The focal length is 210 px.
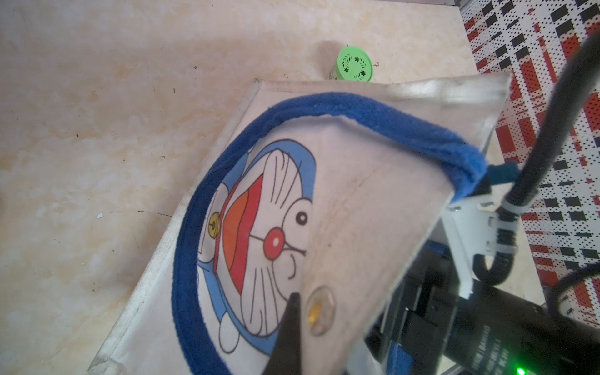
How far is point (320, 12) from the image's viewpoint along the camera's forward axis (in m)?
0.41

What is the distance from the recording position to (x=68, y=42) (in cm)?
28.6

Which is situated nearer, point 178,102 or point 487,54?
point 178,102

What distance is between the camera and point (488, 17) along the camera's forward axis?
0.54 m

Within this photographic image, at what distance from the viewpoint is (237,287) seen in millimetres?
139

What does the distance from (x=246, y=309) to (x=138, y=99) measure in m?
0.32

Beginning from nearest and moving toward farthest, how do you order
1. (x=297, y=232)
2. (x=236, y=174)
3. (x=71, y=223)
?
(x=297, y=232) → (x=236, y=174) → (x=71, y=223)

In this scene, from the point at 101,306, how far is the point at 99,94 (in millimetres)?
260

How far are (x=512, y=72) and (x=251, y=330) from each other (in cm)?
75.4

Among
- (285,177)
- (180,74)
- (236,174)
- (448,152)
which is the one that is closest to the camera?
(448,152)

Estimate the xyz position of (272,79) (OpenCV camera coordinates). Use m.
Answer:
(-0.050, -0.172, 0.365)

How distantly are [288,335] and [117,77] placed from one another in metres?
0.39

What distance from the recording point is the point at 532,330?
0.12 m

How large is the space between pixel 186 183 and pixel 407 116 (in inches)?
11.97

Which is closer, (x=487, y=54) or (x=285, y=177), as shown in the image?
(x=285, y=177)

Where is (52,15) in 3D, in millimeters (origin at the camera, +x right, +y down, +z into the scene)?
(-340, -216, 285)

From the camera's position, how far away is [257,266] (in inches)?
5.10

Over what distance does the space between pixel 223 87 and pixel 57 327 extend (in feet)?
1.17

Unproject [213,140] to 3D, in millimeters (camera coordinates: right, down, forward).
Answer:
(-136, -64, 322)

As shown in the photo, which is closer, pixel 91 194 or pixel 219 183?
pixel 219 183

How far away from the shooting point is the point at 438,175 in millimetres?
72

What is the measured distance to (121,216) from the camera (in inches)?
10.88

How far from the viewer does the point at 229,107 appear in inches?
13.26
